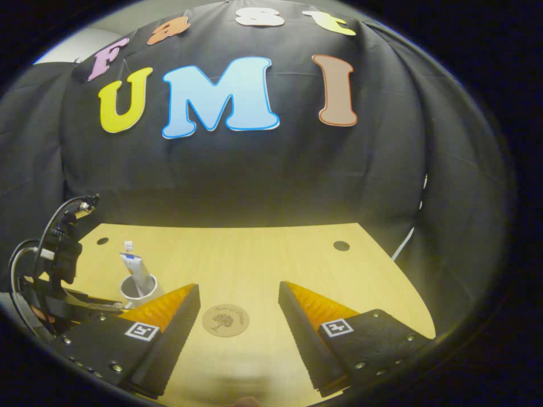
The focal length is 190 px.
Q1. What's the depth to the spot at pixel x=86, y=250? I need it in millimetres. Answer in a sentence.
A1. The spot at pixel x=86, y=250 has a depth from the camera of 369 millimetres.

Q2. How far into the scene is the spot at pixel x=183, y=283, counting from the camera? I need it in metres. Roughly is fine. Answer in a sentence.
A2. Measured from the camera, the spot at pixel x=183, y=283 is 0.35 metres away.

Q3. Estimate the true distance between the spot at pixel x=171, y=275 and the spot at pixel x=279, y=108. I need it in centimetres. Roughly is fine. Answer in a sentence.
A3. Going straight from the spot at pixel x=171, y=275 to the spot at pixel x=279, y=108 covers 61 centimetres.

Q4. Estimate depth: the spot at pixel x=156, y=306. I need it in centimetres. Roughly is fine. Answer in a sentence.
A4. From where the picture was taken, the spot at pixel x=156, y=306 is about 8 centimetres away.

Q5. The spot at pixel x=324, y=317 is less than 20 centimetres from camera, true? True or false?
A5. true

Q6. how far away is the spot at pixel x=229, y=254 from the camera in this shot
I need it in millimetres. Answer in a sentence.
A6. The spot at pixel x=229, y=254 sits 488 millimetres from the camera.

